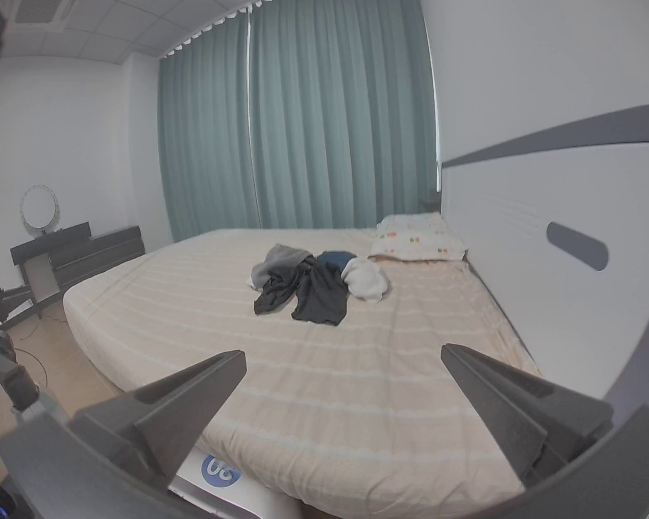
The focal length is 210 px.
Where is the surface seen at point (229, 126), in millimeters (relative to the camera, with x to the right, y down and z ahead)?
(-1012, -1362, 1909)

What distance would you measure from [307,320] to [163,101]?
135.54 inches

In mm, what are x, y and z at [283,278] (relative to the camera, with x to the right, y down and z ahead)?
(-135, 63, 709)

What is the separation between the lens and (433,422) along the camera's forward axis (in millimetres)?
270

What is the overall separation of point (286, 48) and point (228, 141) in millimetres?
1098

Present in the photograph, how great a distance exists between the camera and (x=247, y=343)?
51.0 centimetres

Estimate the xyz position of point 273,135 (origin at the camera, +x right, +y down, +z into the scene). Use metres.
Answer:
(-0.492, -1.149, 1.811)

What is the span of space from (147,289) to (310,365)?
0.860 m

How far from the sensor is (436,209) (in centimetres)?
139.2

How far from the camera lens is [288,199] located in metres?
1.994

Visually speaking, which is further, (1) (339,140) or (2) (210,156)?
(2) (210,156)

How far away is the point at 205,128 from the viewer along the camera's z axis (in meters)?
2.001

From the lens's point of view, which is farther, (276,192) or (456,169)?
(276,192)

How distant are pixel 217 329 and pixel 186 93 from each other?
291.4cm

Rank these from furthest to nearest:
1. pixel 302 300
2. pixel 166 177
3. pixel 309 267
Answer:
pixel 166 177, pixel 309 267, pixel 302 300

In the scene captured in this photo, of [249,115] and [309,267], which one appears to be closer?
[309,267]

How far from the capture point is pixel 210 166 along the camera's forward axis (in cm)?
214.8

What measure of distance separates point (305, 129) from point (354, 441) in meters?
2.021

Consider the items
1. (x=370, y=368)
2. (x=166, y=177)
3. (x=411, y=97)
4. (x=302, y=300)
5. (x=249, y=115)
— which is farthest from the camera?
(x=166, y=177)

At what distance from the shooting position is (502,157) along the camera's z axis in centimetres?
43.7

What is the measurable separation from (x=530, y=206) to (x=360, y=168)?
1.515 meters

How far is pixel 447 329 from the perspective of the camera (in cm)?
47.0

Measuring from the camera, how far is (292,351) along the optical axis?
1.553 feet
